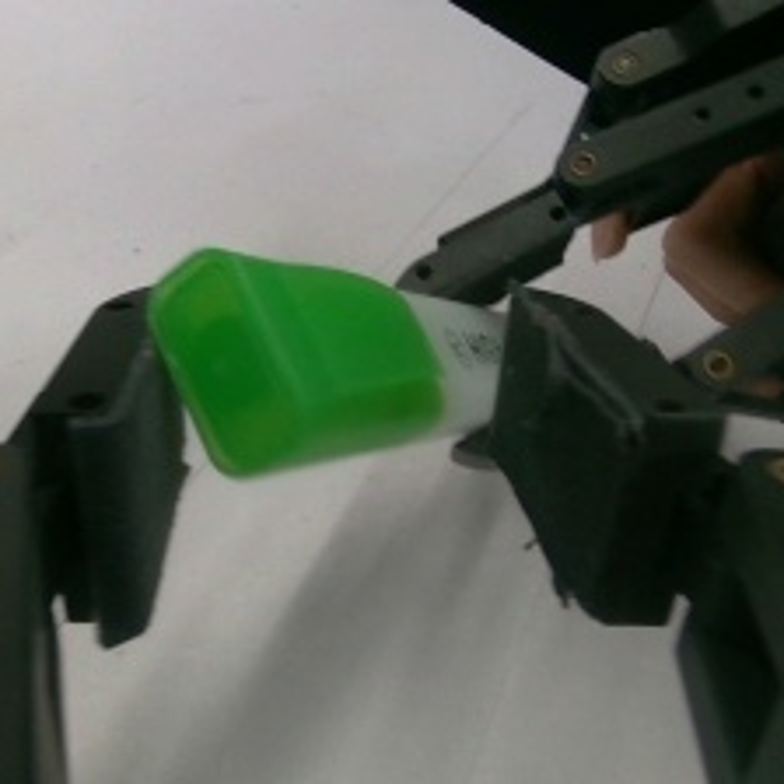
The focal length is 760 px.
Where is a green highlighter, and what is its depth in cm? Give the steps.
Position in the image: (400, 386)
Opposite edges: (303, 465), (335, 271)
Span in pixels = √((335 - 303)² + (465 - 271)²) = 197 px
Real span ≈ 2.6 cm
Depth = focal length × real span / span in pixels = 760 × 2.6 / 197 = 10.0 cm
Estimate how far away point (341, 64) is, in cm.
34.5
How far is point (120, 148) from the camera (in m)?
0.259
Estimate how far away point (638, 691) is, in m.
0.197
